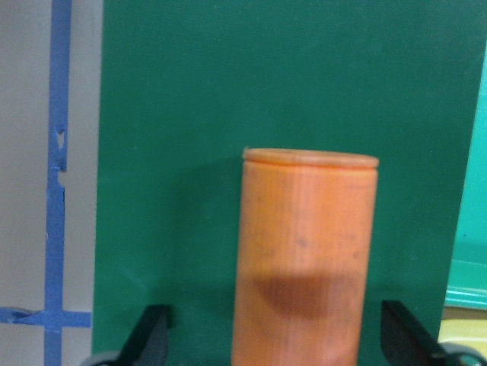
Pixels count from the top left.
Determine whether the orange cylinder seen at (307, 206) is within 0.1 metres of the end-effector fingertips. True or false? true
